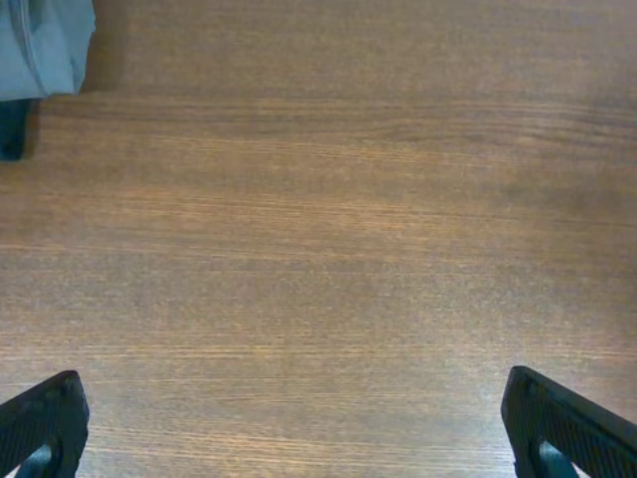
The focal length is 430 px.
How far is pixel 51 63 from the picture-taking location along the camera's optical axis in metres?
0.29

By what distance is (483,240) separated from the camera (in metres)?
0.34

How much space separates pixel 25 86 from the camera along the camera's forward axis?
28.8cm

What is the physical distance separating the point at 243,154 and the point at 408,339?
0.18 m

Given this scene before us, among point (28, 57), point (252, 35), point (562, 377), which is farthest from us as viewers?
point (252, 35)

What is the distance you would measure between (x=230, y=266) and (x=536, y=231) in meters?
0.24

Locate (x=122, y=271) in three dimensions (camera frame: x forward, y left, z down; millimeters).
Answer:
(300, 139, 23)

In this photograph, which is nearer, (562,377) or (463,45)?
(562,377)

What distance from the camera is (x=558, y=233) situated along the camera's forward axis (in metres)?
0.34

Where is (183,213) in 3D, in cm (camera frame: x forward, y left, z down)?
(31.6, 10.0, -1.9)

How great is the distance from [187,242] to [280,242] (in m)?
0.07

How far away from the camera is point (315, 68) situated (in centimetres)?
36.1

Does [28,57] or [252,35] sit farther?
[252,35]

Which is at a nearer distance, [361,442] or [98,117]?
[361,442]

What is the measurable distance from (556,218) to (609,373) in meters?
0.12

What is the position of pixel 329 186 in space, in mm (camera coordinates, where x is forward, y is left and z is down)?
(334, -8, -40)

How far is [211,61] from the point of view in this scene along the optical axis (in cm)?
35.3

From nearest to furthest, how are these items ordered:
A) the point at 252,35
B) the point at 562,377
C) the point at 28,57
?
the point at 28,57 < the point at 562,377 < the point at 252,35

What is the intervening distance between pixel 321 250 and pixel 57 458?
0.809 ft

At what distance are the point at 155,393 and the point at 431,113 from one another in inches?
11.81

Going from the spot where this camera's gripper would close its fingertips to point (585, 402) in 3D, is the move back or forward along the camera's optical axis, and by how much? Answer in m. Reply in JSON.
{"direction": "back", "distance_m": 0.018}

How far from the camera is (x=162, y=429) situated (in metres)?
0.28

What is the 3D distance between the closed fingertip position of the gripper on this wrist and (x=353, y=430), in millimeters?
218

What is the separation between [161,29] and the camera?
0.36 metres

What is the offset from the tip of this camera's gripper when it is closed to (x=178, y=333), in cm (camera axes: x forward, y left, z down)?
(19.8, 9.2, 3.2)

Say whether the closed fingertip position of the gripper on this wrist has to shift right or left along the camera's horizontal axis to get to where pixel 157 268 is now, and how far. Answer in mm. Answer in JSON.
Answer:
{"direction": "left", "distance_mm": 110}

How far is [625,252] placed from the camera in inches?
13.60
